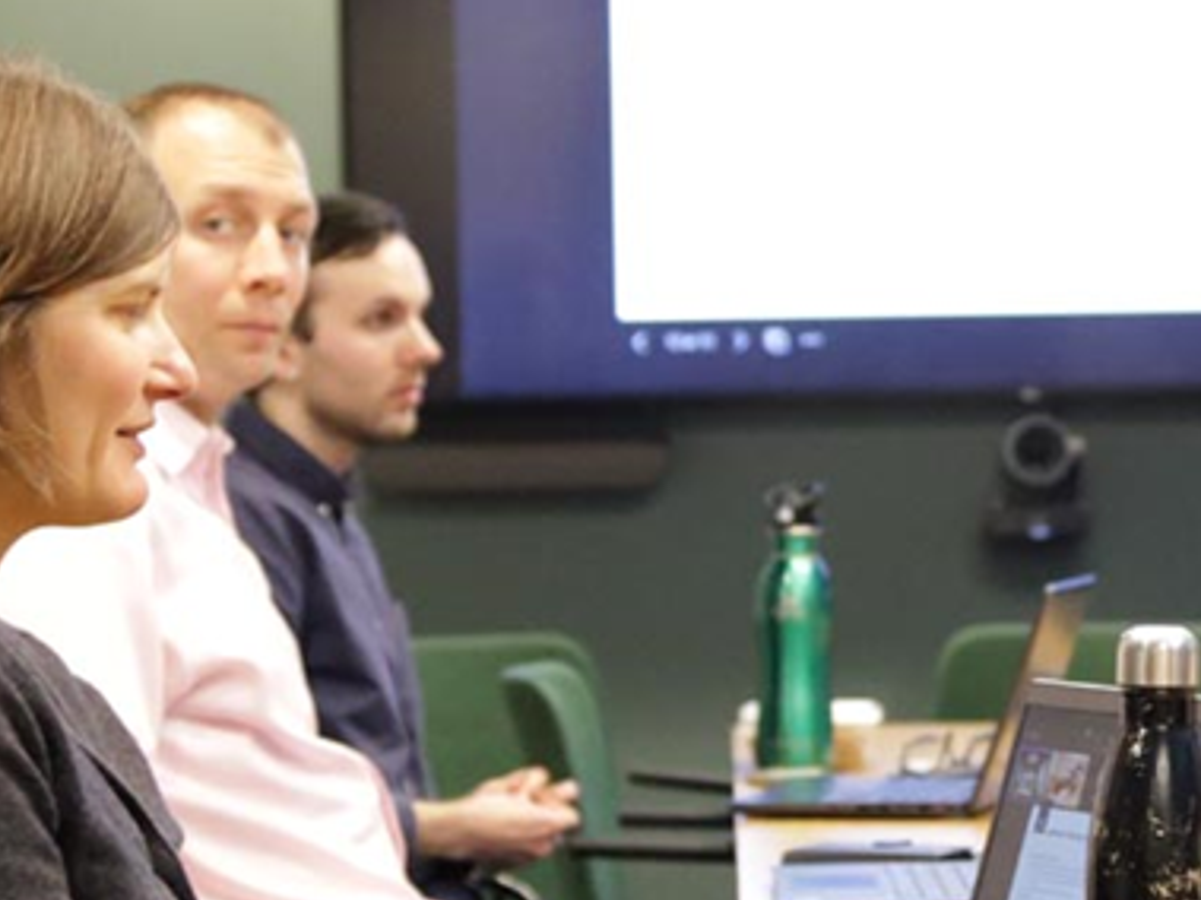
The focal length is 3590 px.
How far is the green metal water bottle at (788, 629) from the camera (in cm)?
459.4
